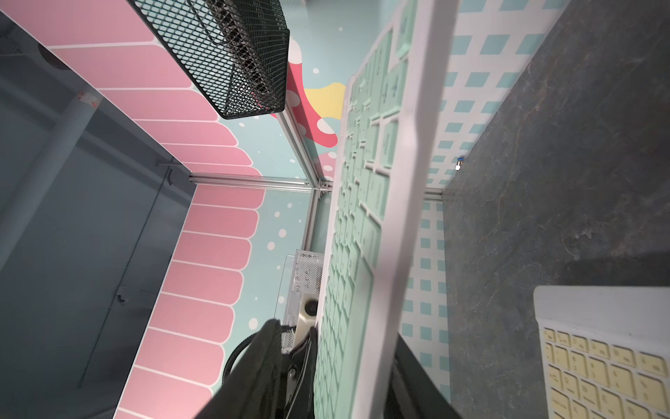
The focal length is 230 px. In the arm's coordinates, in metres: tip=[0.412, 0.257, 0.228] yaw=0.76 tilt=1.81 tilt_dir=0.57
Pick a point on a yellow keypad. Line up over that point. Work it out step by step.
Yellow keypad: pixel (598, 362)
Where the gripper would land: right of the picture
Gap right in the picture ≈ 0.106 m (as if seen from straight overhead; perspective puts the point's pixel left of the landing spot)
Gap up in the picture ≈ 0.076 m
Picture right, in the arm's axes = (cos(yaw), sin(yaw)) = (cos(0.76), sin(0.76)) = (0.725, 0.689)
Picture up, in the arm's axes = (-sin(yaw), cos(yaw)) = (-0.689, 0.725)
Move = gap right · picture right + gap up · picture up = 0.106 · (0.725, 0.689) + 0.076 · (-0.689, 0.725) = (0.024, 0.128) m
Goal = tip + move = (0.412, 0.257) + (0.024, 0.128) = (0.436, 0.385) m
Length of the move = √(0.024² + 0.128²) = 0.130 m
Lined up before moving (within 0.02 m)? 0.130 ≥ 0.02, so no
